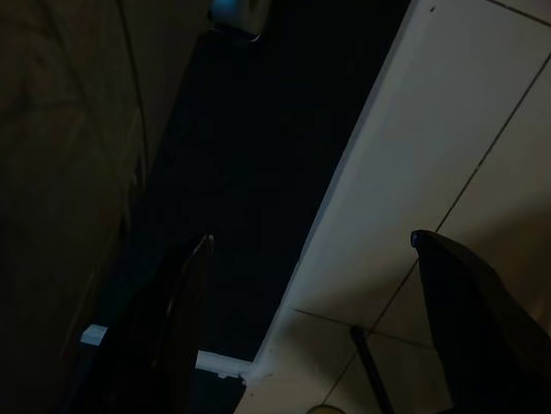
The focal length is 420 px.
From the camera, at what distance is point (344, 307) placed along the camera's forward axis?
875mm

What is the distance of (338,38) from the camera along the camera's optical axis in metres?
0.619

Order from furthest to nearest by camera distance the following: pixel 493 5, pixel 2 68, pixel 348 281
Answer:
pixel 348 281, pixel 493 5, pixel 2 68

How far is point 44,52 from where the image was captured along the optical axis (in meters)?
0.086

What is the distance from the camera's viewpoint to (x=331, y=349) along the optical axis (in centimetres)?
92.8

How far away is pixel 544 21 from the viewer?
1.999 ft

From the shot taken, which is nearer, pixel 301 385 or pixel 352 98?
pixel 352 98

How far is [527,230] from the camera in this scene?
0.802 metres

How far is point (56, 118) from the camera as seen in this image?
0.092 meters

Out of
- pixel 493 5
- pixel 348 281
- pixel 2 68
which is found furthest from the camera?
pixel 348 281

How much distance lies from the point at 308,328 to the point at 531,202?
0.505m

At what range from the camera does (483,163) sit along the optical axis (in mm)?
731

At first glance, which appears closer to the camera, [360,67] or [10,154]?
[10,154]

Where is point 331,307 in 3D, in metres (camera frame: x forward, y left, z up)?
(0.875, -0.116, -0.206)

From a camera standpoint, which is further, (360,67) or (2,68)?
(360,67)

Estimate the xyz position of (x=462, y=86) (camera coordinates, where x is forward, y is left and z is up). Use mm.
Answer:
(657, -301, 194)

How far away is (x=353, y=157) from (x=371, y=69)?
0.151 meters

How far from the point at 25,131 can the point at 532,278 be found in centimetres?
96.6

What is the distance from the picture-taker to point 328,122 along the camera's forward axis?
0.686 meters

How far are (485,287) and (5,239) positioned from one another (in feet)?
0.315

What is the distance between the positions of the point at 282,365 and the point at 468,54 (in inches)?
28.68

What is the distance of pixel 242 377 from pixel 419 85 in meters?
0.723

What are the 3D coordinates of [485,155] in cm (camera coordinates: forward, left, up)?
(72.3, -36.8, 9.1)
